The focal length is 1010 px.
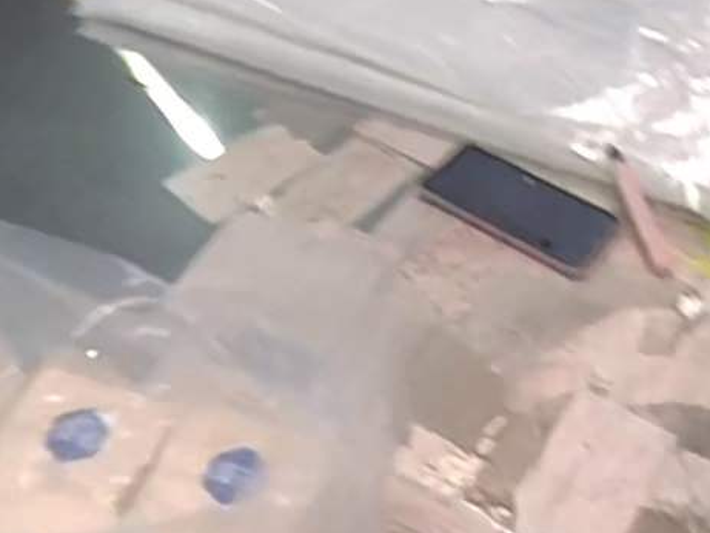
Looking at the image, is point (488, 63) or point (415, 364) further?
point (488, 63)

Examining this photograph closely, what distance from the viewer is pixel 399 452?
698 millimetres

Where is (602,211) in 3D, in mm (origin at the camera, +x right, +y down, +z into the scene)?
(208, -46, 839)

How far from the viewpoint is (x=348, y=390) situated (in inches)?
28.58

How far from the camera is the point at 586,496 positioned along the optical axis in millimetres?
673

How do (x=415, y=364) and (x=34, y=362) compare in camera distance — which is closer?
(x=34, y=362)

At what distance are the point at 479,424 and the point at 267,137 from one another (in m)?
0.35

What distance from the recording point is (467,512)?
2.198ft

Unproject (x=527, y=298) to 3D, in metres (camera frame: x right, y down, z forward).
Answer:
(0.136, 0.025, 0.794)

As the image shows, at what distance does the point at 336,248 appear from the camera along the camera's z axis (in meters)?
0.83

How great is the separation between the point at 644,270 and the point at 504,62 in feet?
0.91

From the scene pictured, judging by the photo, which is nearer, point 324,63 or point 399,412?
point 399,412

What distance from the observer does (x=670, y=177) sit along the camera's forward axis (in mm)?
846

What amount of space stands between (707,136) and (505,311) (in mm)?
258

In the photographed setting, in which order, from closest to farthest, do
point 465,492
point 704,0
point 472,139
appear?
point 465,492, point 472,139, point 704,0

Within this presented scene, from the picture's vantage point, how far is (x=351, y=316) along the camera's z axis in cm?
77.0

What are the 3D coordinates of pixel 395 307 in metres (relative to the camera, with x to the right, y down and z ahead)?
(0.031, 0.031, 0.774)

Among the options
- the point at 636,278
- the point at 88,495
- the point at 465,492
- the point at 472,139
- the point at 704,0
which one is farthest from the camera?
the point at 704,0

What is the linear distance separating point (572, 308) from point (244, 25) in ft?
1.45

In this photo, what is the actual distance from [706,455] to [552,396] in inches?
4.39

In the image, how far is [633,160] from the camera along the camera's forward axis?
0.86 metres

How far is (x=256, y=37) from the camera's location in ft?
3.25

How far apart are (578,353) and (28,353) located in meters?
0.39
